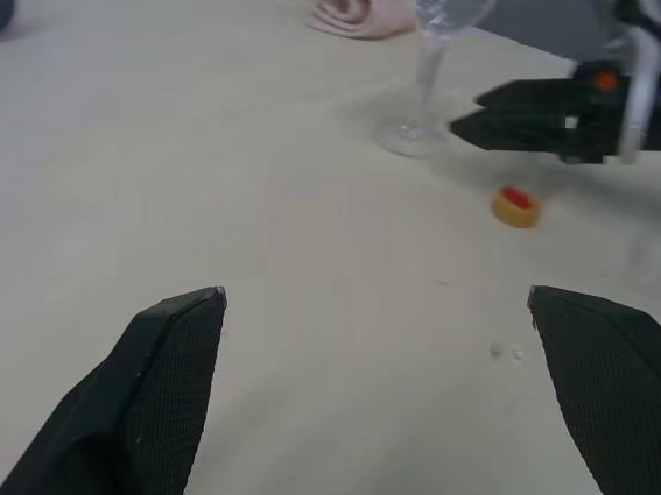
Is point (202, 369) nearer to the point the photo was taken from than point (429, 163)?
Yes.
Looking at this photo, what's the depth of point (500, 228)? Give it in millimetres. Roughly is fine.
300 millimetres.
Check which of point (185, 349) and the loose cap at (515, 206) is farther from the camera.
The loose cap at (515, 206).
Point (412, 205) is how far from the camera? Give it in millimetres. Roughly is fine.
309 millimetres.
